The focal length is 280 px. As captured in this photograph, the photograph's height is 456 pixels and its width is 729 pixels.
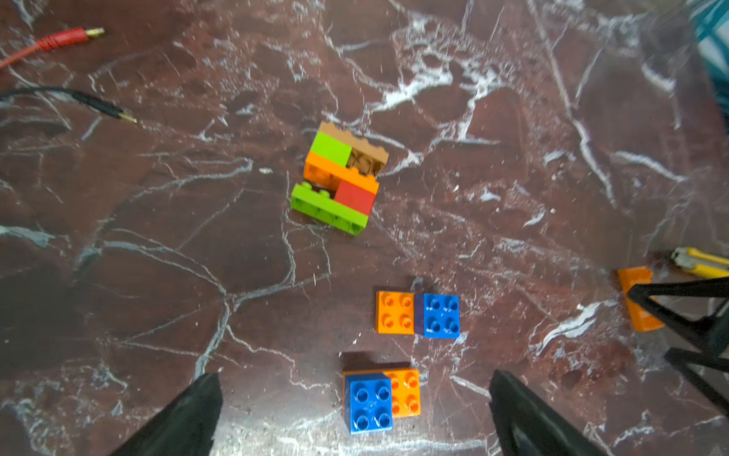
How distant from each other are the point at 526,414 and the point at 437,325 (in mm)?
153

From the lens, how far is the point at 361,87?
290mm

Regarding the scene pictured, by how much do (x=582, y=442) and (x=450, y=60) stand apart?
357 mm

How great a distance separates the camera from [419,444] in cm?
23.4

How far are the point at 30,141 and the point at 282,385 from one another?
25.6cm

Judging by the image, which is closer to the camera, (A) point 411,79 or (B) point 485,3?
(A) point 411,79

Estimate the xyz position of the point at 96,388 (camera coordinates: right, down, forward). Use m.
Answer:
(-0.181, 0.101, 0.181)

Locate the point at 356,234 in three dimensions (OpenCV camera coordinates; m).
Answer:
(-0.008, 0.005, 0.250)

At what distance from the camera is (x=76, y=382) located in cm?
17.8

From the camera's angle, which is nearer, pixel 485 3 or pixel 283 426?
pixel 283 426

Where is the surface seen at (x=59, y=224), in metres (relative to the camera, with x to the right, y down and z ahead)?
(-0.221, -0.003, 0.193)

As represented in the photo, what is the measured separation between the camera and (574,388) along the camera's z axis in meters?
0.288

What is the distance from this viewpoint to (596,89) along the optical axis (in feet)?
1.304

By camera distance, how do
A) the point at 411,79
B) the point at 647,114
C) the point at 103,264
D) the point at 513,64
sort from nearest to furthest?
the point at 103,264 → the point at 411,79 → the point at 513,64 → the point at 647,114

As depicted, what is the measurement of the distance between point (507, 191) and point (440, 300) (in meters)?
0.157

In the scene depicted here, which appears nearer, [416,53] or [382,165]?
[382,165]

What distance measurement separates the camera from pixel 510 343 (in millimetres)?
278

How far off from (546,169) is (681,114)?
30.2 cm

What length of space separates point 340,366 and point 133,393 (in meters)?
0.145

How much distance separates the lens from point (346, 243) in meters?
0.251

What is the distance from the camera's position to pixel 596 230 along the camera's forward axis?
1.121 feet

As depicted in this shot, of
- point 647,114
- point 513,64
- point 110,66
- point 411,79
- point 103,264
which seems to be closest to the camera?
point 103,264

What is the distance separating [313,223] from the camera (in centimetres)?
24.6
